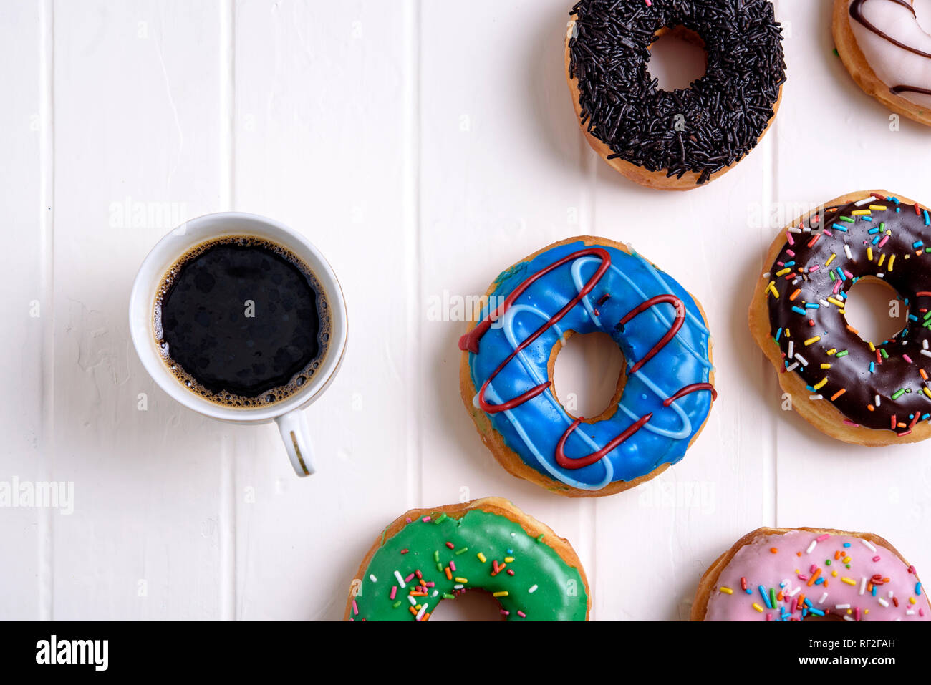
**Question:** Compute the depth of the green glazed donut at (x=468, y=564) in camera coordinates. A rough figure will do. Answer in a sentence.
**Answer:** The green glazed donut at (x=468, y=564) appears at a camera distance of 0.37m.

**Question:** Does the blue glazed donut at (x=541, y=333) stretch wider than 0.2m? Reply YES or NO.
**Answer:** NO.

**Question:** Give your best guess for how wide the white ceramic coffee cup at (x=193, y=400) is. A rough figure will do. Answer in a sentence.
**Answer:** To grasp the white ceramic coffee cup at (x=193, y=400), the gripper must open about 0.07m.

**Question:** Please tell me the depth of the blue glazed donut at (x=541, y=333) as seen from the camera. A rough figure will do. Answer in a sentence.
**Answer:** Looking through the camera, the blue glazed donut at (x=541, y=333) is about 0.37m away.

